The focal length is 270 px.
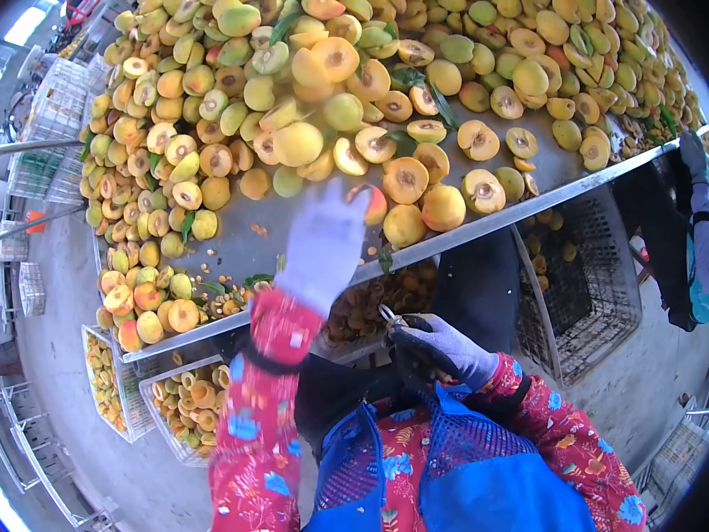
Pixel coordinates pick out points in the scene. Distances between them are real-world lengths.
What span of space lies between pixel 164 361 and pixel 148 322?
0.747 metres

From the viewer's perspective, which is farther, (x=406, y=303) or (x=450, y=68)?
(x=406, y=303)

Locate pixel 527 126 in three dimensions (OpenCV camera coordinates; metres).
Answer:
(0.322, -0.254, 0.375)

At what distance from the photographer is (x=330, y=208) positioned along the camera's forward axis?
0.282 m

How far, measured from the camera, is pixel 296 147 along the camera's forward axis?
35.7cm

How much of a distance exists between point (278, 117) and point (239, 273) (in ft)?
0.890

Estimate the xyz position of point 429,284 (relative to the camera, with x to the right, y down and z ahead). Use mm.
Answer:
(171, 41, 604)

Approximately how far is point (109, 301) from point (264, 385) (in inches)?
17.67

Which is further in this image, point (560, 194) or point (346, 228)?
point (560, 194)

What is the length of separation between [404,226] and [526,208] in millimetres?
189

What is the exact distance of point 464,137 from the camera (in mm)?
364

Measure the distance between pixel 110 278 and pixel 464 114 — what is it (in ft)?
2.549

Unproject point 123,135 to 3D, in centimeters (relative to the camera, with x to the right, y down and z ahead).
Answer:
(-45.5, -26.8, 34.8)

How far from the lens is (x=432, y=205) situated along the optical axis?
1.155ft

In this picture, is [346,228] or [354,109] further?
[354,109]

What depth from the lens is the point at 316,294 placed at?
0.813 ft

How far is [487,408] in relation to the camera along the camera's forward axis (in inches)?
12.08

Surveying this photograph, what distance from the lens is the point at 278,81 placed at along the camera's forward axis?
0.335 m

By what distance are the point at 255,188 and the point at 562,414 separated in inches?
23.52

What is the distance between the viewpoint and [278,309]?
0.247 m

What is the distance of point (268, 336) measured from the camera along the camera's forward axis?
0.244m

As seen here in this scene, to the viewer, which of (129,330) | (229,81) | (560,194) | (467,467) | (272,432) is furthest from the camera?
(129,330)

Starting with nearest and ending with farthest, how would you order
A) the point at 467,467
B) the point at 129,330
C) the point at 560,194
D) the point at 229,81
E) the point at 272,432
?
the point at 467,467 → the point at 272,432 → the point at 560,194 → the point at 229,81 → the point at 129,330
